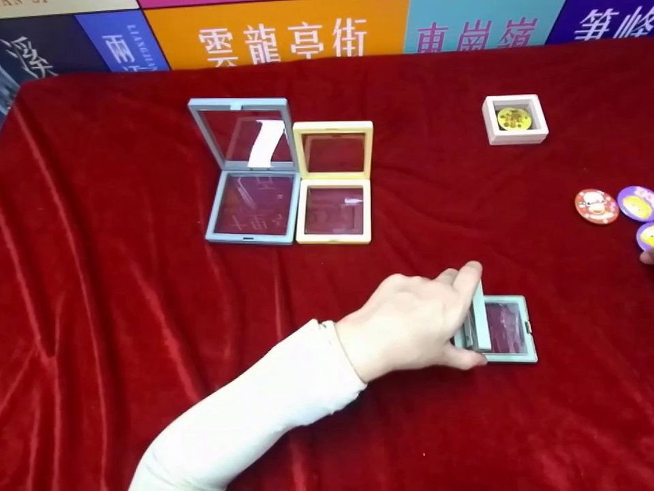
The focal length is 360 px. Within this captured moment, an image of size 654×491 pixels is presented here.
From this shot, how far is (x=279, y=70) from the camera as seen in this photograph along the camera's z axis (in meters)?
0.57

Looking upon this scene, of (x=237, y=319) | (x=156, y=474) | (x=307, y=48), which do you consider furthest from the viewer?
(x=307, y=48)

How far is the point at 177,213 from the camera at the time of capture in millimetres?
473

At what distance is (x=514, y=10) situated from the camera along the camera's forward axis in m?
0.54

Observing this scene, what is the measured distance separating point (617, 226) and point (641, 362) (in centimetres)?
15.7

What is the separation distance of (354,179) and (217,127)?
0.736 feet

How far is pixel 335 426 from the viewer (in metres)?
0.35

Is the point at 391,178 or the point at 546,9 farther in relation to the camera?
the point at 546,9

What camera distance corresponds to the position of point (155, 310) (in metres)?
0.42

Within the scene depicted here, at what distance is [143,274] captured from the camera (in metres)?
0.44

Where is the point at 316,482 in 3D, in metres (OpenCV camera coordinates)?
(-0.010, 0.220, 0.331)

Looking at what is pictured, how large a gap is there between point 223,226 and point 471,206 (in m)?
0.31

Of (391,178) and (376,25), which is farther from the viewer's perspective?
(376,25)

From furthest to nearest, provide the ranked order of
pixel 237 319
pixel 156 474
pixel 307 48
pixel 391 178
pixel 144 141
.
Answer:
pixel 307 48, pixel 144 141, pixel 391 178, pixel 237 319, pixel 156 474

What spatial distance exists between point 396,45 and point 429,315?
0.47 m

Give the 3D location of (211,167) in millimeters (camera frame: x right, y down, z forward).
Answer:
(-161, -108, 500)

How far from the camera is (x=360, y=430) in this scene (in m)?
0.35

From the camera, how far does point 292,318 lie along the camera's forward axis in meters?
0.40

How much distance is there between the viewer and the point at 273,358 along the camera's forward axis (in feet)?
0.99

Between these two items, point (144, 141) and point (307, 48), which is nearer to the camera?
point (144, 141)

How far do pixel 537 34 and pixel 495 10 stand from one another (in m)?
0.08

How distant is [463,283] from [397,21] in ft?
1.43

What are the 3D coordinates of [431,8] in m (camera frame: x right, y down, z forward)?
(0.153, -0.348, 0.532)
